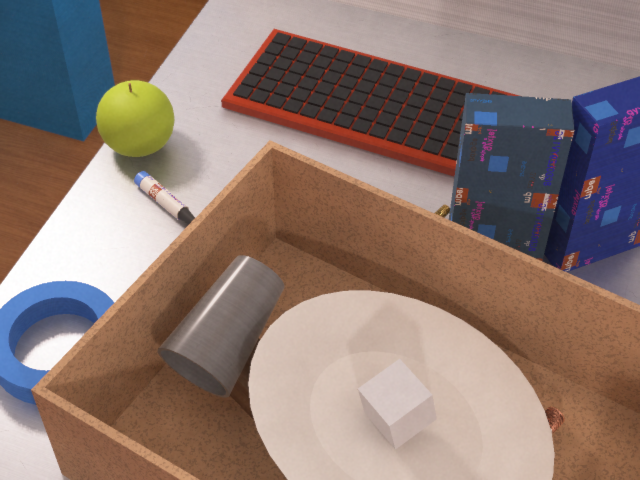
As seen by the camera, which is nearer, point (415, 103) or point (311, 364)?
point (311, 364)

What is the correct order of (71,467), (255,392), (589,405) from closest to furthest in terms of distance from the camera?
(255,392)
(71,467)
(589,405)

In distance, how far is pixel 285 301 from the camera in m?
0.952

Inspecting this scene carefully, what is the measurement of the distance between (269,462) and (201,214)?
0.671 ft

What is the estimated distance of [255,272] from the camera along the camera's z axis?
839 mm

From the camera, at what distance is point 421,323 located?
0.877 m

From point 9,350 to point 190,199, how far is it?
0.779 feet

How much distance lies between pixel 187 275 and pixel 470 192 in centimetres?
24.6

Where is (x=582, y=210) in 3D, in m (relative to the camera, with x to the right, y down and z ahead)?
(0.224, -0.025, 0.914)

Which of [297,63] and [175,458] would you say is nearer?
[175,458]

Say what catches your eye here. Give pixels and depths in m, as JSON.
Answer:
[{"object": "plate", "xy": [357, 346], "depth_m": 0.850}, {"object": "cup", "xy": [224, 326], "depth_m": 0.814}]

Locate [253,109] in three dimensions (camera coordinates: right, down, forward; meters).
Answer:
(-0.069, -0.135, 1.105)

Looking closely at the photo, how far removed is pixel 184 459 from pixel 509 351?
11.38 inches

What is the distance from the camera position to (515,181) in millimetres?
886

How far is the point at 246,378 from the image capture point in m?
0.853

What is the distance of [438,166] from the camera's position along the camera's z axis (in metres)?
1.055

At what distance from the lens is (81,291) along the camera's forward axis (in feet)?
3.060

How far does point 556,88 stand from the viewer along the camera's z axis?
1.146m
